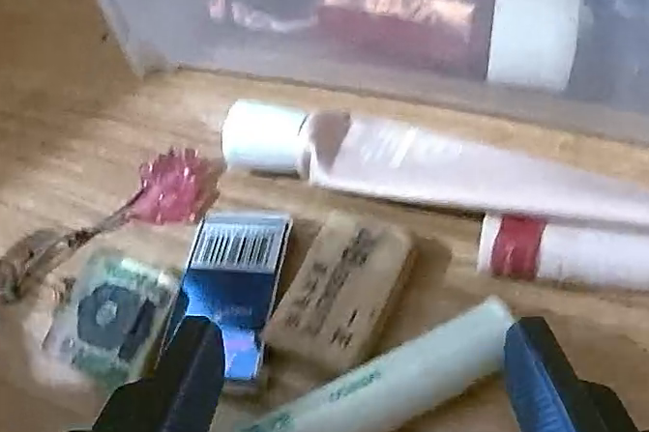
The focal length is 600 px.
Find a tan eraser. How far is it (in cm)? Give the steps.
Pixel: (335, 307)
Opposite edges: (300, 271), (388, 312)
Size in the image = √((388 − 300)² + (312 − 271)²) = 97 px
True size ≈ 2.4 cm
Distance from the camera = focal length × true size / size in the image = 600 × 2.4 / 97 = 14.8 cm
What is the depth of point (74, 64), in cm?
24.6
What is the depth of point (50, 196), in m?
0.193
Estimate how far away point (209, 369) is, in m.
0.104
